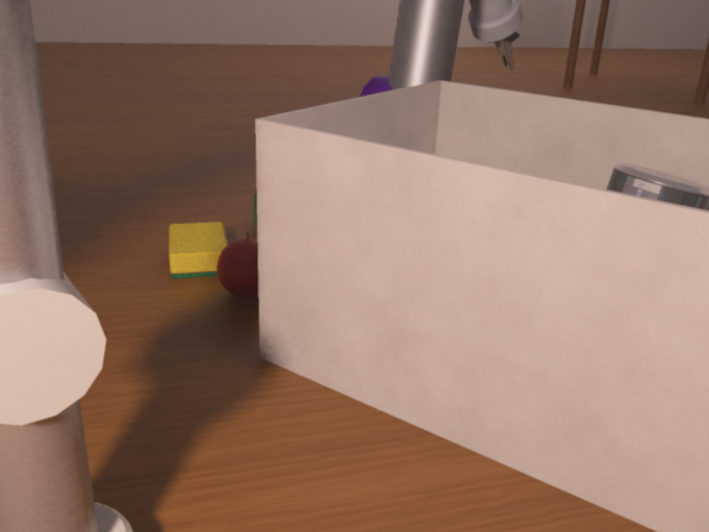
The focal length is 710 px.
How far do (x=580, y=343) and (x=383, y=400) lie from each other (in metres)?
0.18

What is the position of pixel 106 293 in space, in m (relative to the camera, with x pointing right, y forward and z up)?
(-0.267, 0.764, -0.029)

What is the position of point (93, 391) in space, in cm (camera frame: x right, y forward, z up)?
(-21.8, 59.3, -10.5)

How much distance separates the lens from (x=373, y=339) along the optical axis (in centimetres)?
56.4

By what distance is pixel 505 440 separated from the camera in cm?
51.8

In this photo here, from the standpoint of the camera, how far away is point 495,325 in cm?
49.3

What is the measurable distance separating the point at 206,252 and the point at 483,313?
1.319ft

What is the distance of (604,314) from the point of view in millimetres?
443

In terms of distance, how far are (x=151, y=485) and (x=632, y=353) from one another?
0.33 metres

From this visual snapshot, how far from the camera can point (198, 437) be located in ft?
1.78

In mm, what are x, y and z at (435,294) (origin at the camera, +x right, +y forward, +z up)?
(59, 514, -20)

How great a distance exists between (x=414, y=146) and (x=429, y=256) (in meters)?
0.30

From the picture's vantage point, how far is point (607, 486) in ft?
1.57

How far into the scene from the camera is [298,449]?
0.53 metres

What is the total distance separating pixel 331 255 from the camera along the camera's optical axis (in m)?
0.56

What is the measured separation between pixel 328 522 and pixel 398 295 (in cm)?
17.0

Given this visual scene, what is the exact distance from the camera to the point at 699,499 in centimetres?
44.3
